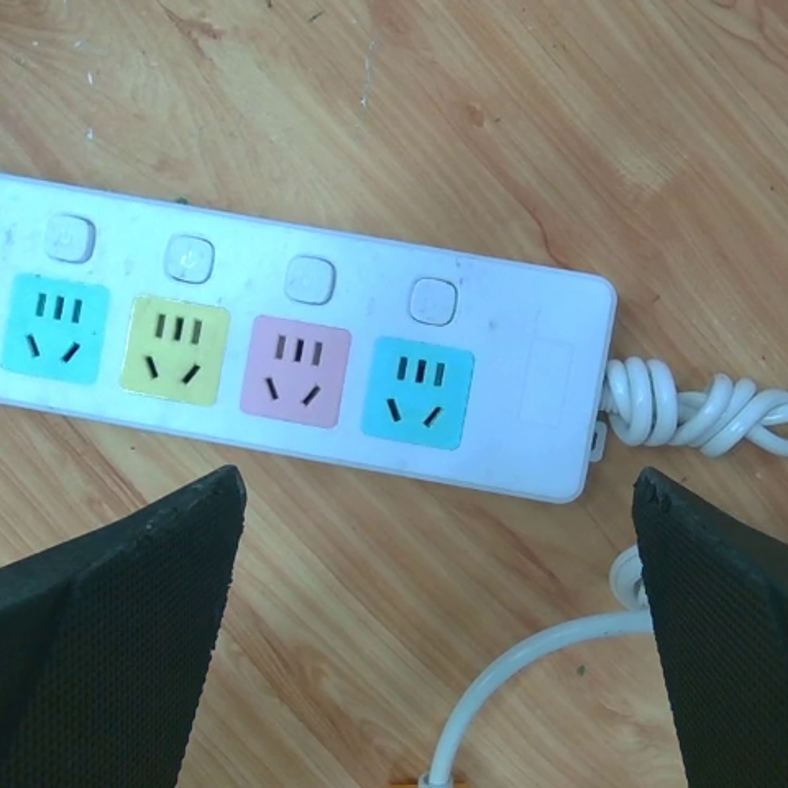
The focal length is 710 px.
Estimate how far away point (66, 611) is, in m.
0.08
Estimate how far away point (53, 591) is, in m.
0.08
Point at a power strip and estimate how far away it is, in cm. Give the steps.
Position in the image: (357, 352)
Opposite edges: (160, 430), (198, 209)
Size in pixels = √((198 - 160)² + (430 - 209)²) = 224 px
Physical size ≈ 7.6 cm
Distance from the camera = focal length · physical size / size in pixels = 710 · 7.6 / 224 = 24.1 cm
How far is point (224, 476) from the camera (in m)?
0.14
